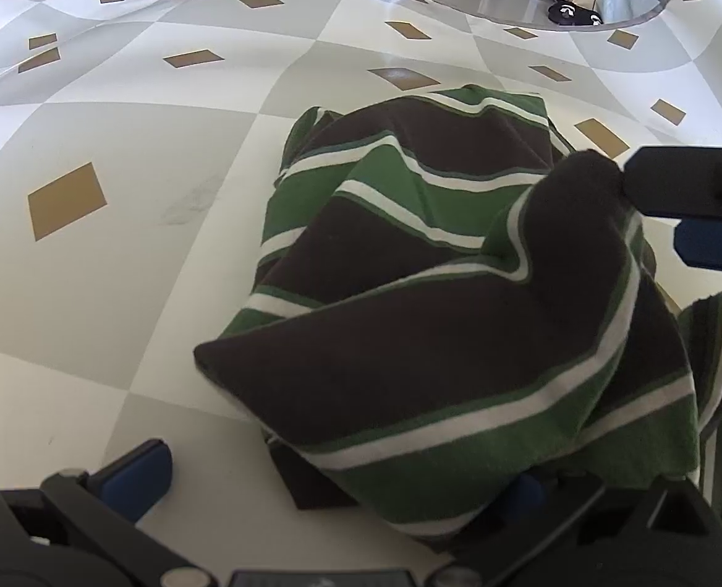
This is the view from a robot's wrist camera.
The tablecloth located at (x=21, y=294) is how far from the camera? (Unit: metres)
0.174 metres
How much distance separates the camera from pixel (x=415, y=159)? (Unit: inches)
7.3 inches
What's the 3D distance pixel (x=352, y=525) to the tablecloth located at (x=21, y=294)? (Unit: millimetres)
179 millimetres
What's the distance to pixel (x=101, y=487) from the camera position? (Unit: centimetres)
8.7 centimetres
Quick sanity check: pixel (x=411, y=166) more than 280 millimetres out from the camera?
Nope
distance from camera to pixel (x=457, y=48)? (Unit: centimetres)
47.1 centimetres
